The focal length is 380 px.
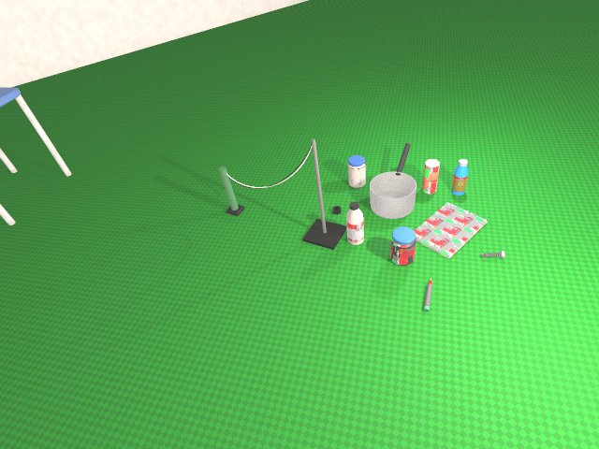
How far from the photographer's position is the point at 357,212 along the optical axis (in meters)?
1.261

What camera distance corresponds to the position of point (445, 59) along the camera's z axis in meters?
2.440

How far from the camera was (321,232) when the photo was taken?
4.564ft

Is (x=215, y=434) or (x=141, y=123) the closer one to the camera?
(x=215, y=434)

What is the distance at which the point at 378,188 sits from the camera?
1507 millimetres

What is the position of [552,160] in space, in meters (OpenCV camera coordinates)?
(1.025, -0.260, 1.542)

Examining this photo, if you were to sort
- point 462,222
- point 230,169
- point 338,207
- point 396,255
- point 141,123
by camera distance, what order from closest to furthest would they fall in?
point 396,255
point 462,222
point 338,207
point 230,169
point 141,123

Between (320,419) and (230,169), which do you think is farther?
(230,169)

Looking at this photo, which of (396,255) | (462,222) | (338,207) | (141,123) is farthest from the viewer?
(141,123)

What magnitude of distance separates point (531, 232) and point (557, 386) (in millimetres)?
539

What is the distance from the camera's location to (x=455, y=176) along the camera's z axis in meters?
1.422

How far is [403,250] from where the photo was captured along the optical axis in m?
1.189

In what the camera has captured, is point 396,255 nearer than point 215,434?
No

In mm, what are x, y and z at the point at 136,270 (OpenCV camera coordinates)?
(-599, 170, 1395)

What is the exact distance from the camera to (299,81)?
8.173ft

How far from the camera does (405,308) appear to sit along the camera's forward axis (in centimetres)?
112.6

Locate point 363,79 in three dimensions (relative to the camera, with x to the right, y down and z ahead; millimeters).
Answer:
(400, -903, 2377)

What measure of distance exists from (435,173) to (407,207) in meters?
0.173

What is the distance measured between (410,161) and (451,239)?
507 mm

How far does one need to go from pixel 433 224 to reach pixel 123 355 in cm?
109.6

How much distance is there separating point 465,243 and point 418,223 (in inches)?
6.92

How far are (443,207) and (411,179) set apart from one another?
0.511 feet

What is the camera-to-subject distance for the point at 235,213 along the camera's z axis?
5.062ft
